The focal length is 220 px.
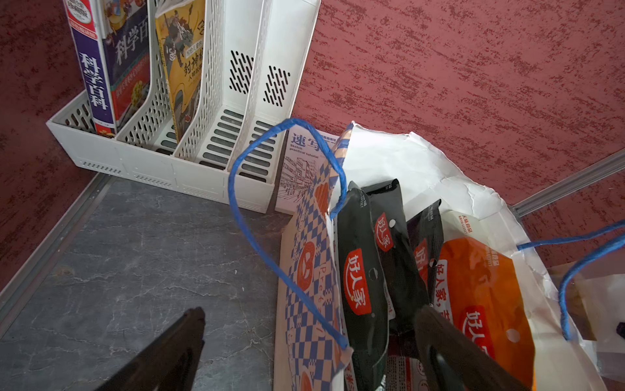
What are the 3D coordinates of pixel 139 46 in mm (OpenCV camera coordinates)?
(-264, -214, 338)

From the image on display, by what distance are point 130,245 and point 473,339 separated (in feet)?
1.455

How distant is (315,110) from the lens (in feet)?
1.927

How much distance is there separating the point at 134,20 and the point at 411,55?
1.615ft

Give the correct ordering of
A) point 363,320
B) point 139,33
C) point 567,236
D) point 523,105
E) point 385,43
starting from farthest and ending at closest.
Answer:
point 567,236, point 523,105, point 385,43, point 139,33, point 363,320

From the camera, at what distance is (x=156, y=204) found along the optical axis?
14.90 inches

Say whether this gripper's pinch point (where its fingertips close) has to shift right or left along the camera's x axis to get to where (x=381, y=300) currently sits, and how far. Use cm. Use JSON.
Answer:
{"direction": "right", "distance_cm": 5.6}

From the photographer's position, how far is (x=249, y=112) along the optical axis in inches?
18.35

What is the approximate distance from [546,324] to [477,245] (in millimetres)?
77

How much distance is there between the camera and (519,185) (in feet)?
2.425

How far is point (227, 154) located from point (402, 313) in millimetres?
424

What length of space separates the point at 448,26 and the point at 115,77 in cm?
57.1

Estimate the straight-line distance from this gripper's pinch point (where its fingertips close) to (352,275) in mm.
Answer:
97

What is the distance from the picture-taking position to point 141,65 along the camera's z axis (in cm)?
36.1

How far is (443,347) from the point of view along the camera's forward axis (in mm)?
76

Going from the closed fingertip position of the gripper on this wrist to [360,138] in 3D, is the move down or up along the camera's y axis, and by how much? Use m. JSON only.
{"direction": "up", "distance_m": 0.104}

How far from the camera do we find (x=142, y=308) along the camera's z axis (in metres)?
0.301

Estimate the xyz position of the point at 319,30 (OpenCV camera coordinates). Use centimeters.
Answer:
(1.9, -31.0, 44.4)

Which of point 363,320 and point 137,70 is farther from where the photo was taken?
point 137,70

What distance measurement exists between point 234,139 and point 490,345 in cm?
51.5

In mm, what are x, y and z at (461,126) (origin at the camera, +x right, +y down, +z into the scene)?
(407, -170, 589)

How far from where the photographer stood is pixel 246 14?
40.1 cm

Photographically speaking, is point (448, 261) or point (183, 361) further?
point (448, 261)

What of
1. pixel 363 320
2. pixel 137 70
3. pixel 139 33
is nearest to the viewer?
pixel 363 320

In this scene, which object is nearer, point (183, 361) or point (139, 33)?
point (183, 361)

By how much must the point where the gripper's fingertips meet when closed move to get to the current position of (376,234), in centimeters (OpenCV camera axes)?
(7.7, -0.6, 16.0)

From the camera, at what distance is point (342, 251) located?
0.198 meters
